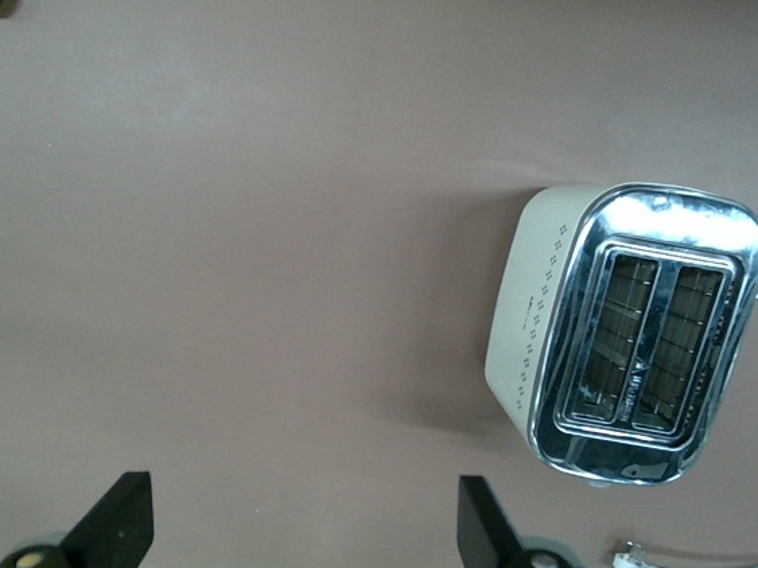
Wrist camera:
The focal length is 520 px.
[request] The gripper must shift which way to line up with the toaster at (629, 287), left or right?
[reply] Right.
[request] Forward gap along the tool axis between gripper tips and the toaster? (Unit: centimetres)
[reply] 27.3 cm.
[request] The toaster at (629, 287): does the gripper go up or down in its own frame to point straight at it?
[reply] Up.
